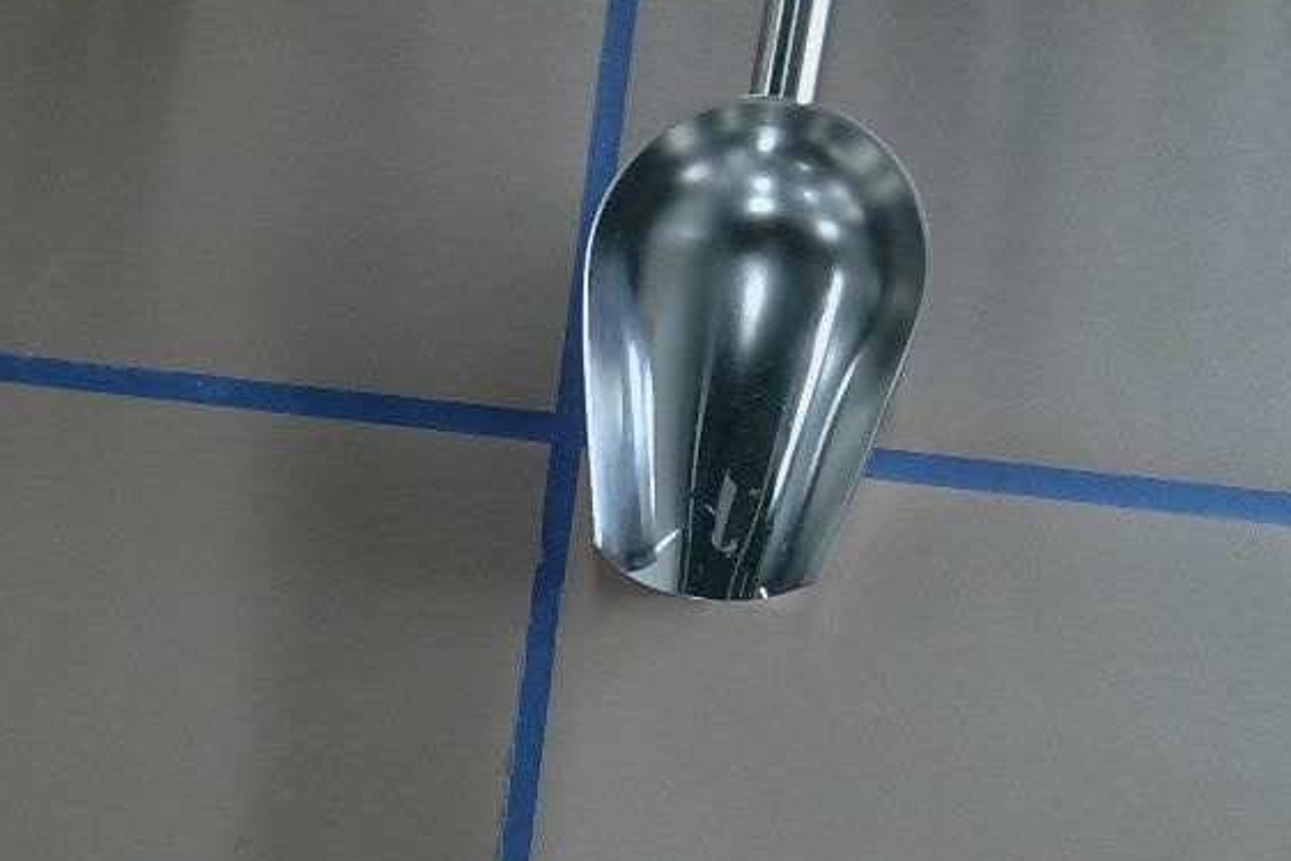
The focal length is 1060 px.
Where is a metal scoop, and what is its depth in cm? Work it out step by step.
Pixel: (756, 265)
Edge pixels: (586, 285), (922, 285)
Size in pixels = 922 − 586 = 336 px
Physical size ≈ 9.6 cm
Depth = focal length × physical size / size in pixels = 1060 × 9.6 / 336 = 30.3 cm
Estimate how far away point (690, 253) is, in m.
0.313
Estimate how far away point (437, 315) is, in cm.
35.4
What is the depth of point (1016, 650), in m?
0.334
